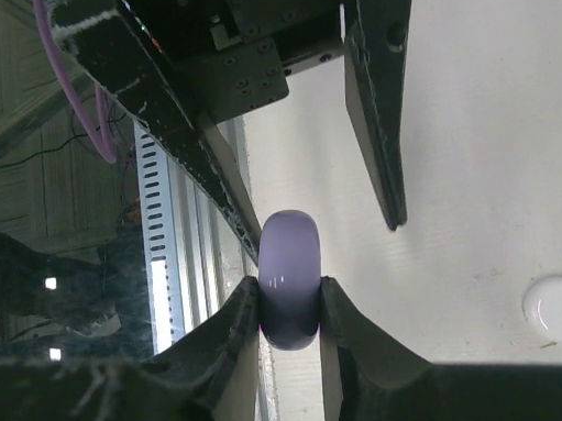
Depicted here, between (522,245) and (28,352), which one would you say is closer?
(522,245)

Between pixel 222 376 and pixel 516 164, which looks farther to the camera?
pixel 516 164

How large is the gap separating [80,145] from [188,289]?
0.21m

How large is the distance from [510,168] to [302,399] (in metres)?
0.27

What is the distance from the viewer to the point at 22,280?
500 millimetres

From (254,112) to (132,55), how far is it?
296mm

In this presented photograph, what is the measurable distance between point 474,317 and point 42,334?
0.45 metres

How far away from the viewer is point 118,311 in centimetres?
45.2

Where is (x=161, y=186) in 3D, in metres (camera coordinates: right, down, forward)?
(-0.125, -0.025, 0.452)

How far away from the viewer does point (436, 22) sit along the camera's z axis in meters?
0.38

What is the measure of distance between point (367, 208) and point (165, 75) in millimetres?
265

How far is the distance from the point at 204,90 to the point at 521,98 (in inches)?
11.23

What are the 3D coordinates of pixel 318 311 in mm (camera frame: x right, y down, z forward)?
(12, 33, 136)

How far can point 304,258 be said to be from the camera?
13.4 cm

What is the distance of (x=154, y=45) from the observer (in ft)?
0.46

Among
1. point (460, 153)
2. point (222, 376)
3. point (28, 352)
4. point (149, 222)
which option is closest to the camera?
point (222, 376)

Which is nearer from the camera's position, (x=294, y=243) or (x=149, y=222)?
(x=294, y=243)

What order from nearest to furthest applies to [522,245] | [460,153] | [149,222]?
[522,245], [460,153], [149,222]

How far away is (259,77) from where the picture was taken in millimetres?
188

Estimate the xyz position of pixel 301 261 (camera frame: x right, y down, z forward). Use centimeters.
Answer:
(0.7, 1.6, 13.3)

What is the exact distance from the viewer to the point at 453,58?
37.0 centimetres

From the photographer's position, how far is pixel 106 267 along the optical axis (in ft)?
1.52

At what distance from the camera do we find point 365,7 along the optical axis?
13.6 centimetres
